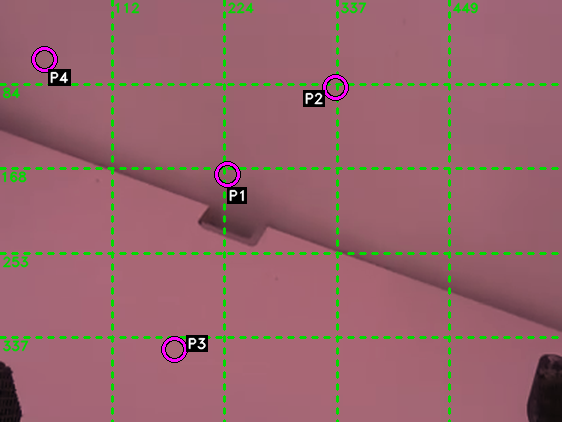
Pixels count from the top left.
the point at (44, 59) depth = 55 cm.
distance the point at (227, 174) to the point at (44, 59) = 23 cm.
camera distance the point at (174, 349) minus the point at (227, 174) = -12 cm.
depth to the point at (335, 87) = 44 cm.
